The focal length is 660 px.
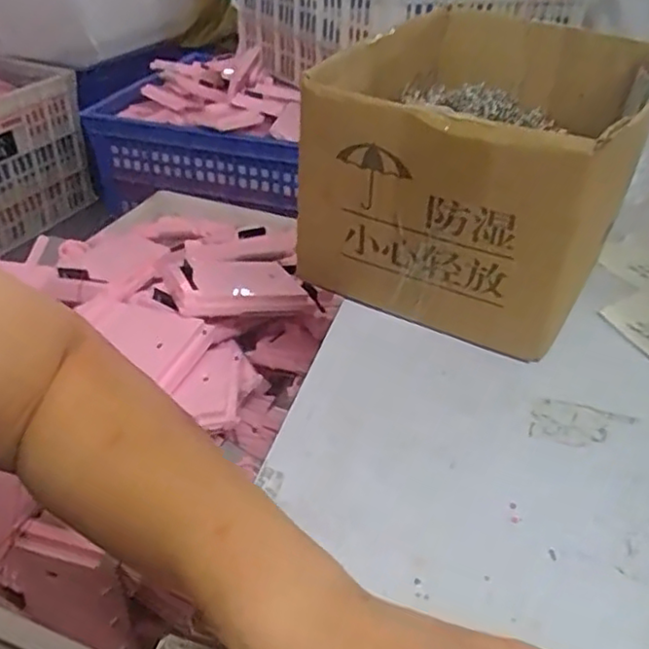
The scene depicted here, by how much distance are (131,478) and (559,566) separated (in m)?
0.241

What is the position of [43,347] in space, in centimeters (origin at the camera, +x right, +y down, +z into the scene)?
(-14.3, 1.2, 33.8)

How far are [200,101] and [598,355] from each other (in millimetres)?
1438

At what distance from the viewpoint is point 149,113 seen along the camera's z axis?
1.744 m

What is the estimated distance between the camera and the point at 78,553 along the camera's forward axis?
62.2 centimetres

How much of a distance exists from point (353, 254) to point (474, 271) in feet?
0.336

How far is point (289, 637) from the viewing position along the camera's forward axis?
9.64 inches

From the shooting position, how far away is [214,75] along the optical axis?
1827 millimetres

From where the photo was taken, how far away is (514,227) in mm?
456

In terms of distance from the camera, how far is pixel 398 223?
50.4 centimetres

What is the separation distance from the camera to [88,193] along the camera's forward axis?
83.58 inches

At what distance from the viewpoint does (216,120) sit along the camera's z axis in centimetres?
164.0

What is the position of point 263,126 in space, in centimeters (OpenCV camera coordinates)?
(-15.5, -50.3, 167.9)

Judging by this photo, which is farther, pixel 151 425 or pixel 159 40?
pixel 159 40

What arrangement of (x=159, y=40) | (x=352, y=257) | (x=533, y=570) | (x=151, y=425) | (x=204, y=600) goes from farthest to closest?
(x=159, y=40) > (x=352, y=257) > (x=533, y=570) > (x=151, y=425) > (x=204, y=600)

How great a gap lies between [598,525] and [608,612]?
0.183 ft

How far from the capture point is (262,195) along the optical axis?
65.14 inches

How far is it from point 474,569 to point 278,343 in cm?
51.4

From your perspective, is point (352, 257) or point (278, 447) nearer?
point (278, 447)

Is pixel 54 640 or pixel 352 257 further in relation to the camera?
pixel 54 640

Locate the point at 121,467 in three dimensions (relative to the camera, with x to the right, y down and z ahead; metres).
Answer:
(-0.093, 0.065, 0.305)

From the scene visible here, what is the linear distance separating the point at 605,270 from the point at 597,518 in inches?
11.98

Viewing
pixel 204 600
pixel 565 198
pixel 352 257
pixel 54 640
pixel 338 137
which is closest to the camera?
pixel 204 600
